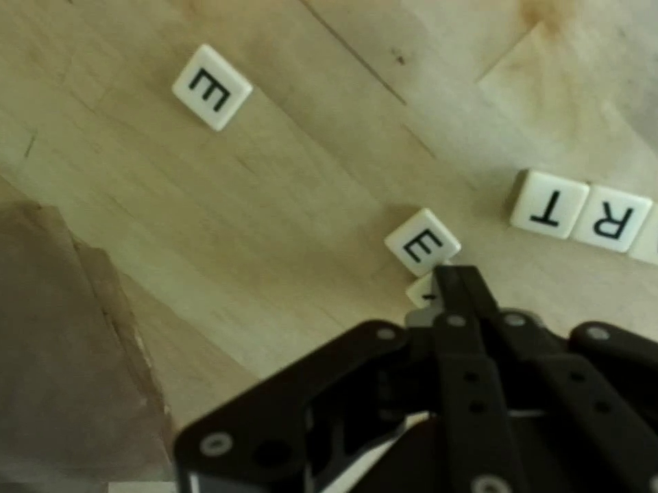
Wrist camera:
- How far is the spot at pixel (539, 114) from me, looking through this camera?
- roughly 0.143m
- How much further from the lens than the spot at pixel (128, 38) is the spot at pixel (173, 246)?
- roughly 0.033m
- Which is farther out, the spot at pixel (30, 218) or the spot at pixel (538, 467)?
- the spot at pixel (30, 218)
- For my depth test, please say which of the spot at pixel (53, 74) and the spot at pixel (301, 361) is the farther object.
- the spot at pixel (53, 74)
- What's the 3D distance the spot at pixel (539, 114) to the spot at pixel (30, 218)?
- roughly 0.182m
